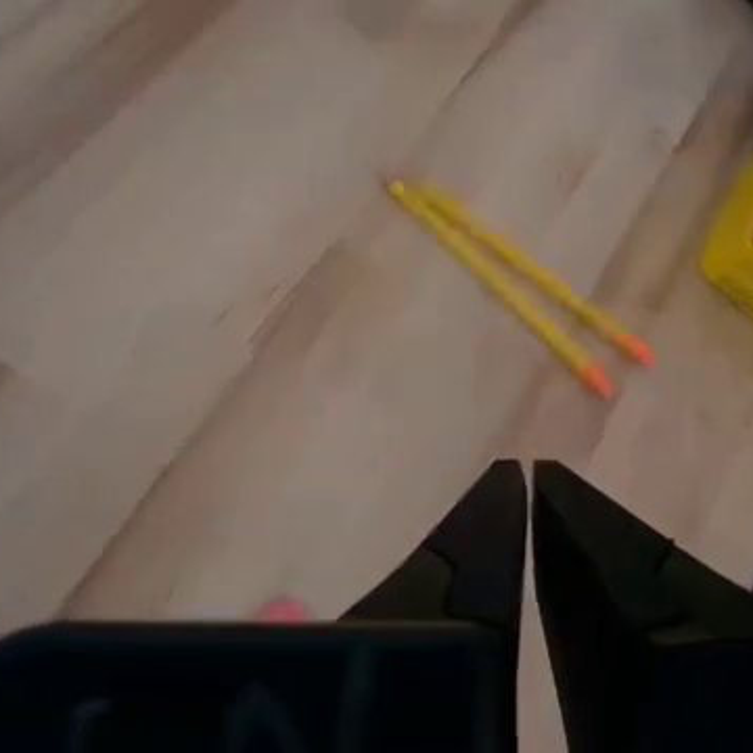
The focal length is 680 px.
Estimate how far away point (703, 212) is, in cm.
47.0
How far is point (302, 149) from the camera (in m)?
0.344
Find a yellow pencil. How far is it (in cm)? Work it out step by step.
Pixel: (463, 249)
Edge pixels: (396, 182), (611, 393)
Size in the image = sqrt((611 - 396)**2 + (393 - 182)**2) = 301 px
Real size ~ 17.4 cm
Depth = focal length * real size / size in the image = 680 * 17.4 / 301 = 39.3 cm
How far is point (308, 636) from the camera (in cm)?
3.5
